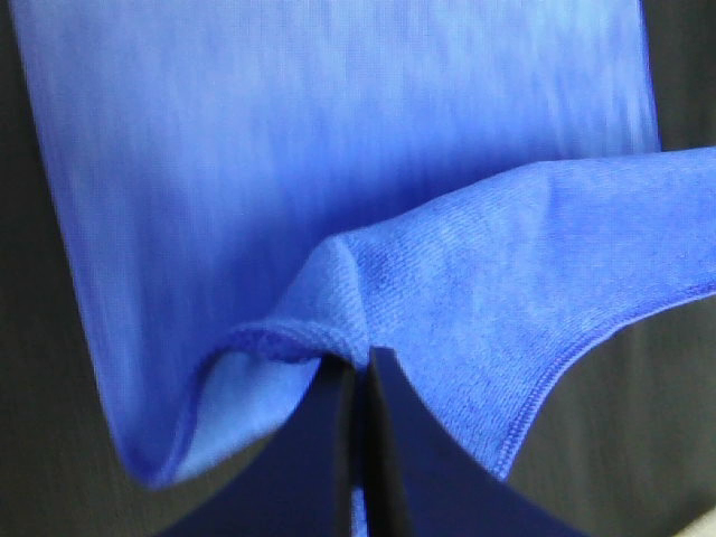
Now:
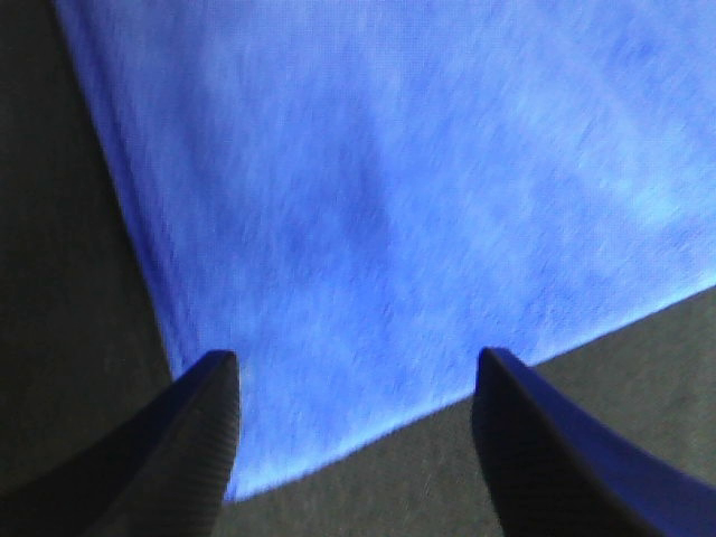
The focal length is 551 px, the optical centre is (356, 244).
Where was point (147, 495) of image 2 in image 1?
on the gripper
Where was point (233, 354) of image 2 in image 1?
on the gripper
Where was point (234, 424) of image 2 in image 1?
on the gripper
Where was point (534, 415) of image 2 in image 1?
on the gripper
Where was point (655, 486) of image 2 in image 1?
on the gripper
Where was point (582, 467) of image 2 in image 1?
on the gripper
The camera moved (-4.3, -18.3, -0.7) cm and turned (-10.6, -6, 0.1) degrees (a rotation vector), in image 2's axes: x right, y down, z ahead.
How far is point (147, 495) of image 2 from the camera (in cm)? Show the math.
Same point in image 1: it moves with the camera, so can't triangulate
Depth ≈ 7.0 cm
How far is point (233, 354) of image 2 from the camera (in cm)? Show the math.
Same point in image 1: it moves with the camera, so can't triangulate
Depth ≈ 11.4 cm
